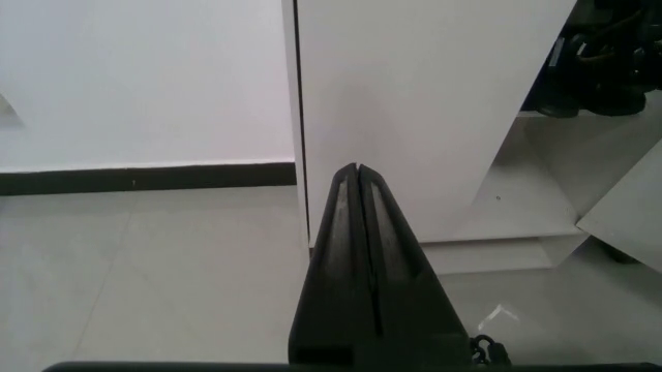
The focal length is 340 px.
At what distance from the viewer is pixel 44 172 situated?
63.2cm

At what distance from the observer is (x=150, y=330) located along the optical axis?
20.64 inches

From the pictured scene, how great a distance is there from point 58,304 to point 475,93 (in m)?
0.683

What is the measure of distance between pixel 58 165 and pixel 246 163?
0.353 m

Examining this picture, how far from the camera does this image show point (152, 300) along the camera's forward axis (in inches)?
21.77

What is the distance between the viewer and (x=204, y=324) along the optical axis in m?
0.530

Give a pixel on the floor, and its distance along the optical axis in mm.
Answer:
(134, 269), 584 mm

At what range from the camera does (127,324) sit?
1.733 ft

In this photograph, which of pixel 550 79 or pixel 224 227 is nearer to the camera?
pixel 550 79

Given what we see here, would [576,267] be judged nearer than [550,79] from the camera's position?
No

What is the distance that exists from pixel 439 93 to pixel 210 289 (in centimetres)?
47.1

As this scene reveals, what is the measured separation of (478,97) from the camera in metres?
0.308

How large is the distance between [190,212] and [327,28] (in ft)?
1.663

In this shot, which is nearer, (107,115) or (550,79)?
(550,79)

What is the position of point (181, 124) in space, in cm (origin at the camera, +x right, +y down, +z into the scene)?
(-25.4, -11.5, 58.5)

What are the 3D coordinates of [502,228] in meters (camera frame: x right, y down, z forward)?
(0.263, 0.058, 0.502)

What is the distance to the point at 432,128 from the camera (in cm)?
33.1

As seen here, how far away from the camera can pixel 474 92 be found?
303 mm
